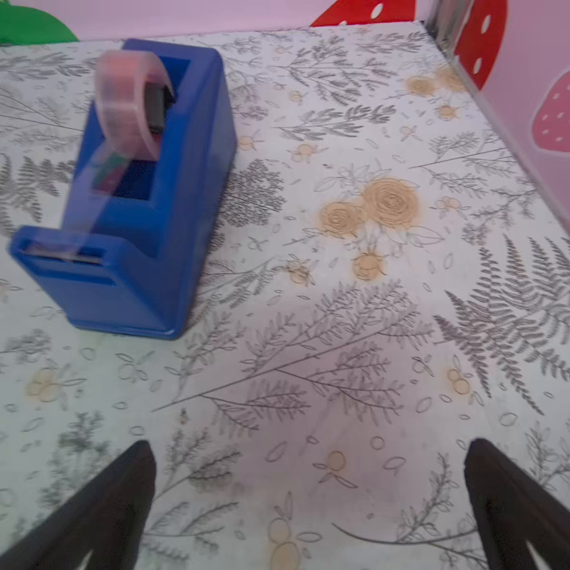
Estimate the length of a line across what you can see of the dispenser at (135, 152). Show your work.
True span ≈ 16.2 cm
Opposite edges: (85, 328), (167, 43)
Span in pixels = √((167 − 85)² + (328 − 43)²) = 297 px
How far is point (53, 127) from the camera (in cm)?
25.5
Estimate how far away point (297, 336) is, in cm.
18.9
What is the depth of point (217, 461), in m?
0.157
